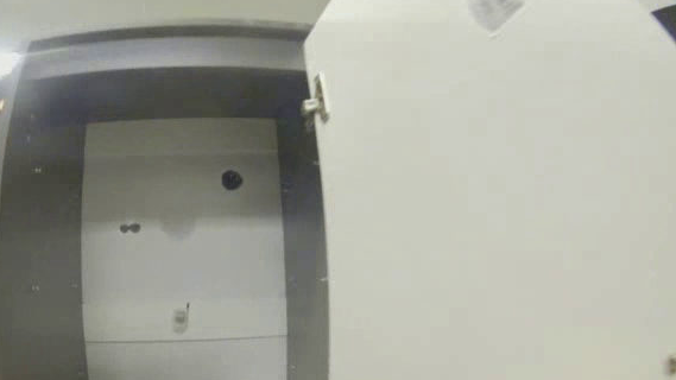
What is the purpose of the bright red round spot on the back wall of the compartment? The round spot is black, not red; its purpose is unclear.
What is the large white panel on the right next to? The open grey-framed compartment
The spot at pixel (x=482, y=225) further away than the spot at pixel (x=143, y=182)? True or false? False
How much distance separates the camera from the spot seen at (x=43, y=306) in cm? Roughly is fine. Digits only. 34
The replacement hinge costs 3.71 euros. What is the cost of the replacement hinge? The replacement hinge costs 3.71 euros.
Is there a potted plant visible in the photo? No, there is no potted plant visible.
